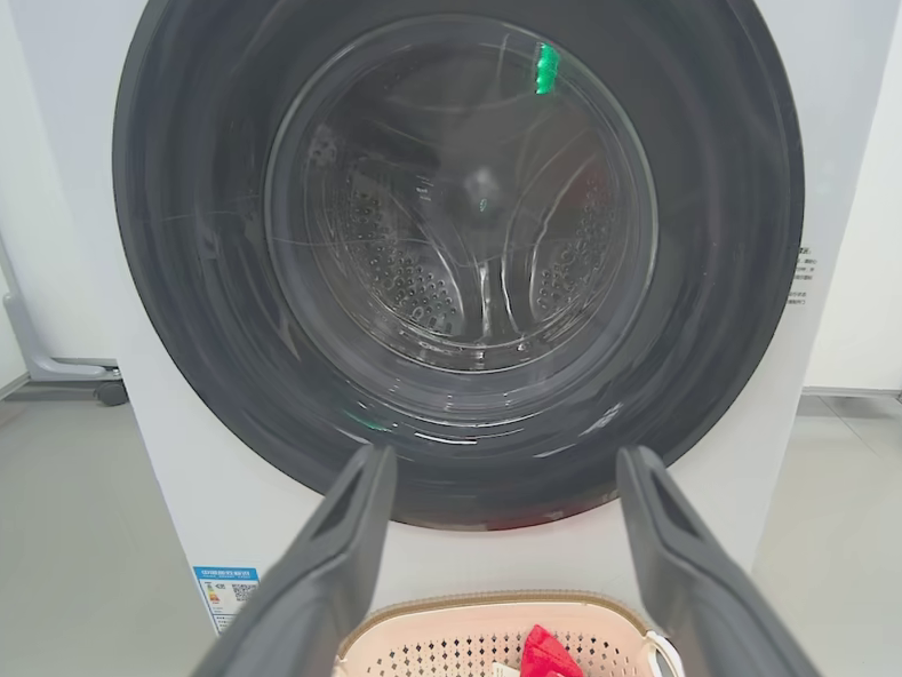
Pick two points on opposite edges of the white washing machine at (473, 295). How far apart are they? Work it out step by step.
True span: about 55.7 cm
Edge pixels: (103, 295), (823, 295)
Span in pixels = 823 - 103 = 720 px
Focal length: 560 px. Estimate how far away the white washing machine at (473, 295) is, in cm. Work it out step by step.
Depth = focal length * true span / span in pixels = 560 * 55.7 / 720 = 43.3 cm
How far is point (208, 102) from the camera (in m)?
0.36
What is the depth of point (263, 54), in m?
0.35
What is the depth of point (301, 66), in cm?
36.4
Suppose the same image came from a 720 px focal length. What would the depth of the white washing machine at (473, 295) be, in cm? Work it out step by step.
Depth = focal length * true span / span in pixels = 720 * 55.7 / 720 = 55.7 cm
